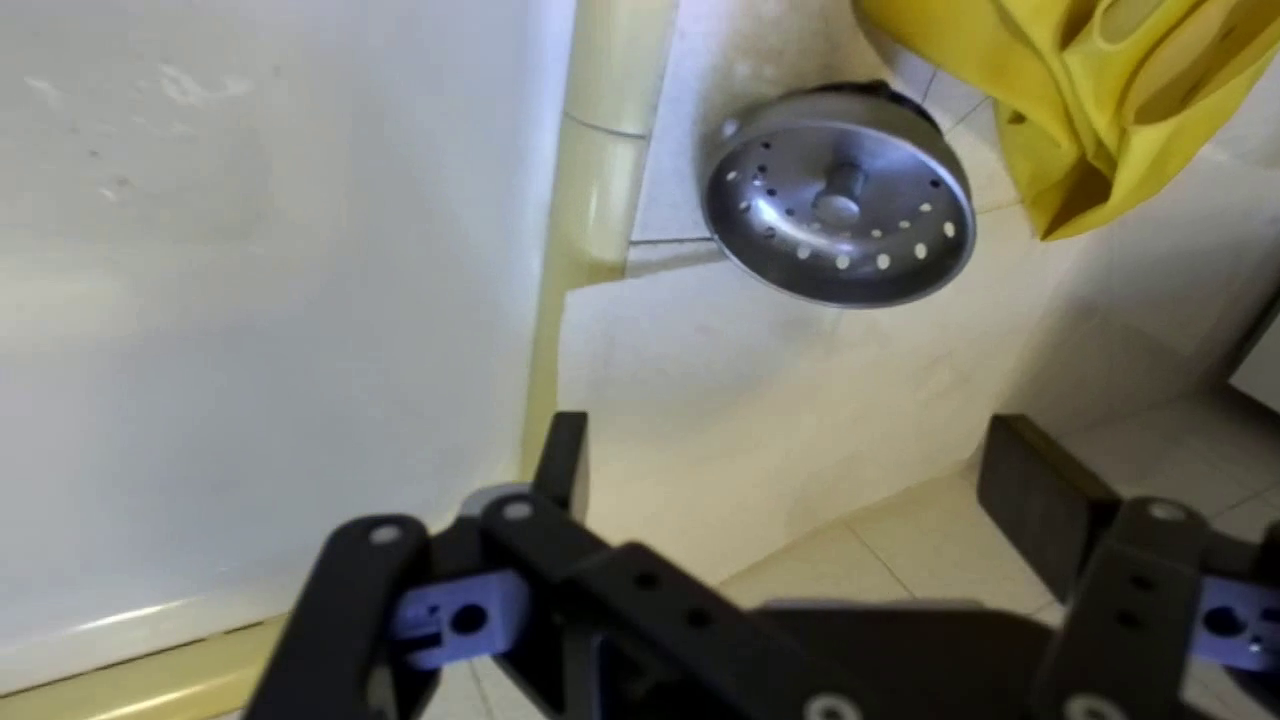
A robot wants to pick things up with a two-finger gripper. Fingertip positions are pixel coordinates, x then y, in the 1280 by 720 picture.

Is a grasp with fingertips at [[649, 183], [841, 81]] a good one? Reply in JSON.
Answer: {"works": false, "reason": "finger_hits_object"}

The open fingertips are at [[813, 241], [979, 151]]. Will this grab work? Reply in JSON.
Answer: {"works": true}

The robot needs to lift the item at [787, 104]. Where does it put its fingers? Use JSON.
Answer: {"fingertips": [[738, 303], [973, 145]]}

